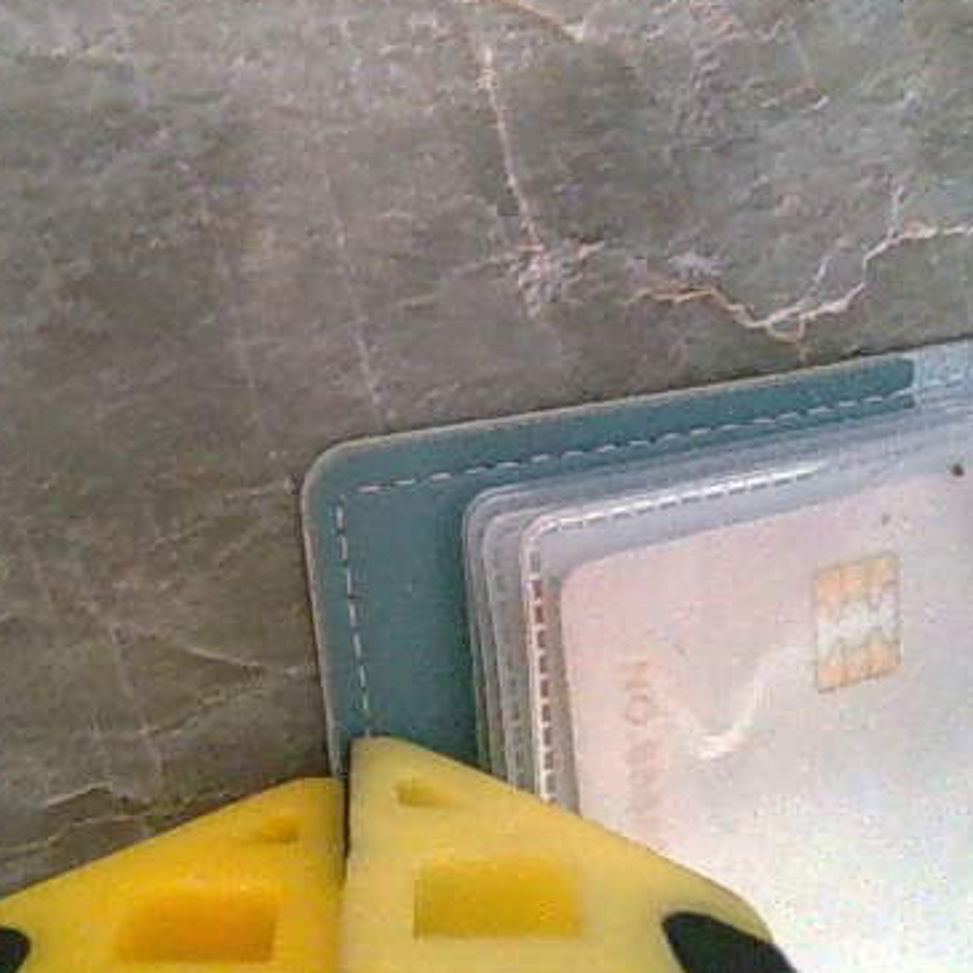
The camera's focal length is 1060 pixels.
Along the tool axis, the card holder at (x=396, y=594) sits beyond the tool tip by 7 millimeters.
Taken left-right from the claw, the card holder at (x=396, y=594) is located 4 millimeters right.
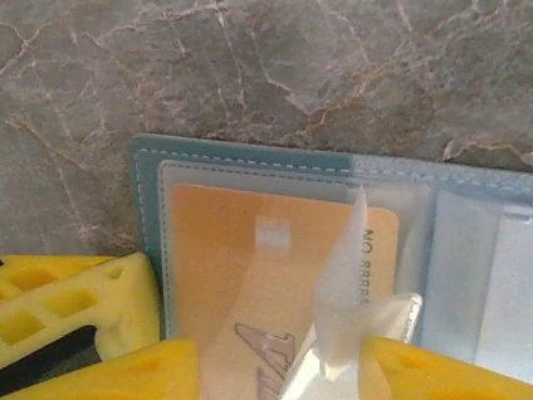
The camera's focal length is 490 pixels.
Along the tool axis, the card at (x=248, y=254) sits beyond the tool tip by 34 millimeters.
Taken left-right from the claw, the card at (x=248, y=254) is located 8 millimeters left.
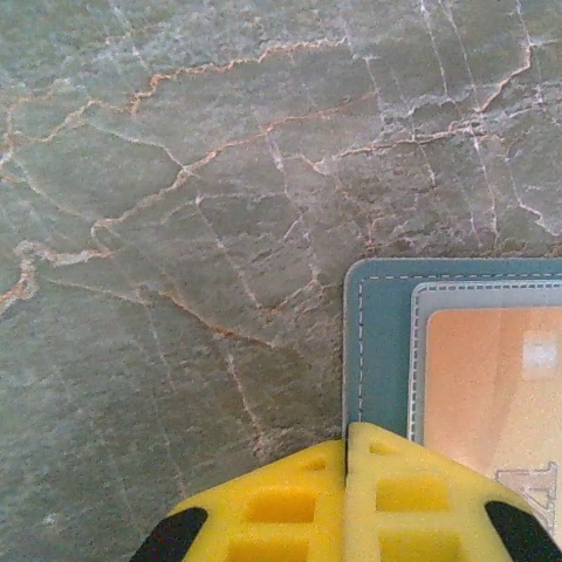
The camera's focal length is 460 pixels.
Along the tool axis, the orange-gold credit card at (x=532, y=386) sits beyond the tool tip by 13 millimeters.
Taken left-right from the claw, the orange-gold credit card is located 41 millimeters right.
